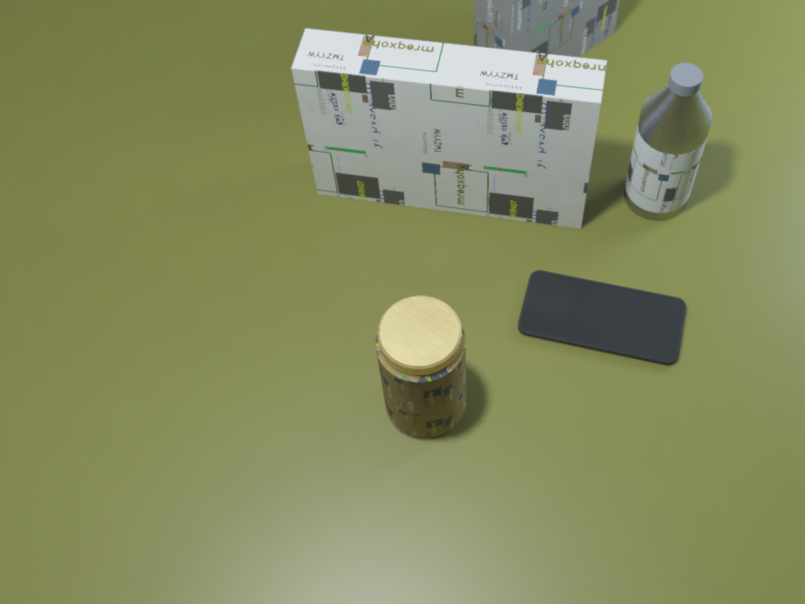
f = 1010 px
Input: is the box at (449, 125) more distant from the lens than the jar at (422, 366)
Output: Yes.
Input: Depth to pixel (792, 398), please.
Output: 97.0 cm.
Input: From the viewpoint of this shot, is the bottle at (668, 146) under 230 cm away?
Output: Yes.
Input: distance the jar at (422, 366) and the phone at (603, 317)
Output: 25.4 cm.
